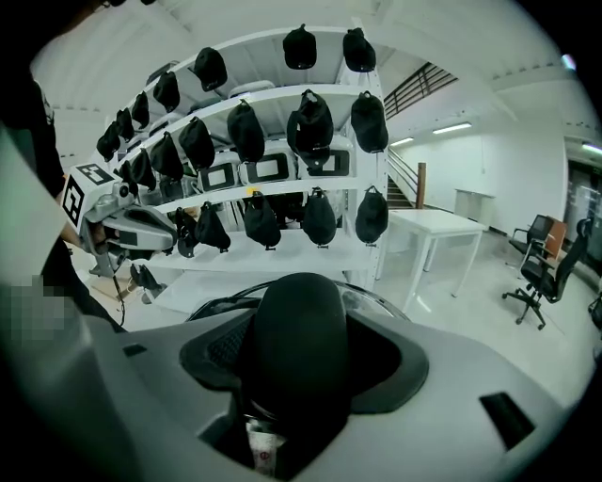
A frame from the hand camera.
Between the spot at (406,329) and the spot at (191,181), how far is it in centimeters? 113.6
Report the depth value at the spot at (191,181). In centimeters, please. 76.3
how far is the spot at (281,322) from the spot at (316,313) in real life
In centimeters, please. 2.5
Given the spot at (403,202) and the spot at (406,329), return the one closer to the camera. spot at (406,329)
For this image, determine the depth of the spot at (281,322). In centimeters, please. 8.9
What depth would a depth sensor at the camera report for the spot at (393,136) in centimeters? 344.3
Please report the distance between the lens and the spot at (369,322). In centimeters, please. 7.5
